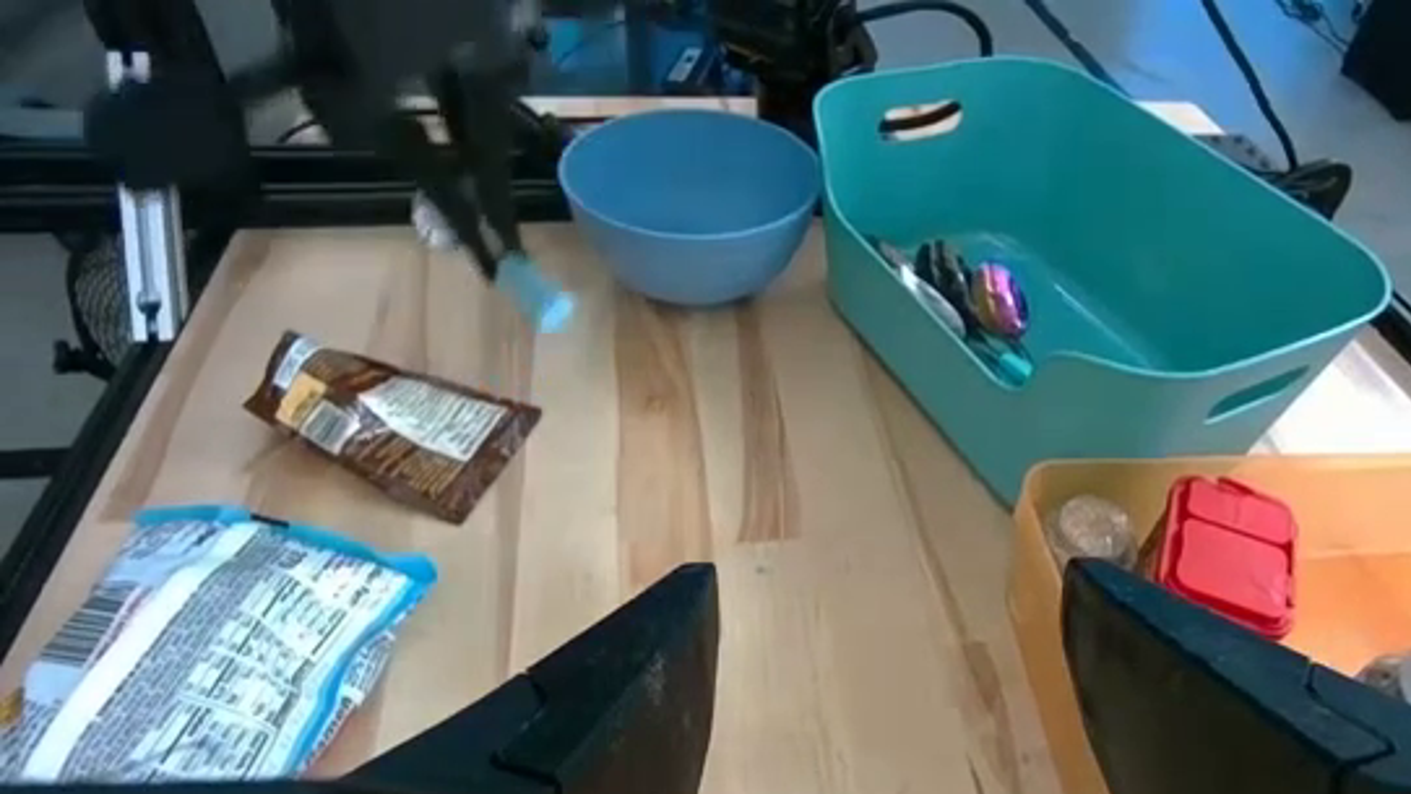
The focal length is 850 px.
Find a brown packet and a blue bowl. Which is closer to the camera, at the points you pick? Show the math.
Brown packet: pixel (425, 433), depth ≈ 41.5 cm
Blue bowl: pixel (691, 183), depth ≈ 53.7 cm
Depths: 41.5 < 53.7
Closer: brown packet
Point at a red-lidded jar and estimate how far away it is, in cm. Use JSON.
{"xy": [1217, 558], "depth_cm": 30.2}
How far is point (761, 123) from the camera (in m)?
0.513
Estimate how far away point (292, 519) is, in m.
0.379
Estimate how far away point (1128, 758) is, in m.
0.089
